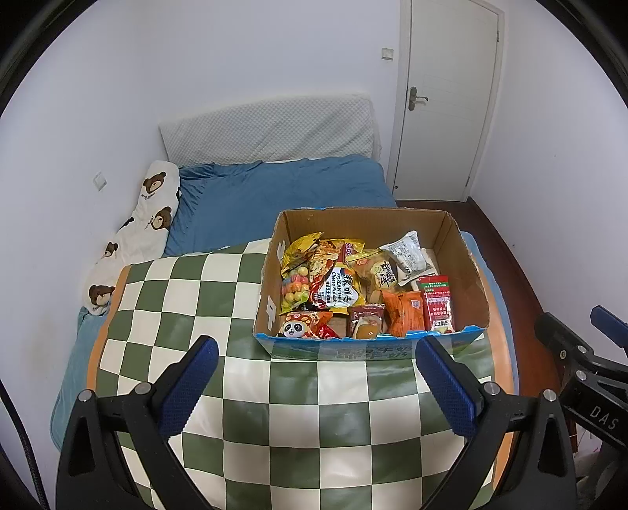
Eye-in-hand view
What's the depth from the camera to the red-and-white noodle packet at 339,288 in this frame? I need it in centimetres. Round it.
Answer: 40 centimetres.
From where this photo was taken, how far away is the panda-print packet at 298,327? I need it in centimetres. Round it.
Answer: 34 centimetres.
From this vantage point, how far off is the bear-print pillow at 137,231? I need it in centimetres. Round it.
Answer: 97 centimetres.
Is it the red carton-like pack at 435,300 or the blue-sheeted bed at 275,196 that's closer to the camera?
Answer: The red carton-like pack.
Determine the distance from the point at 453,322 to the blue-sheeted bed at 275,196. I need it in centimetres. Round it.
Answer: 109 centimetres.
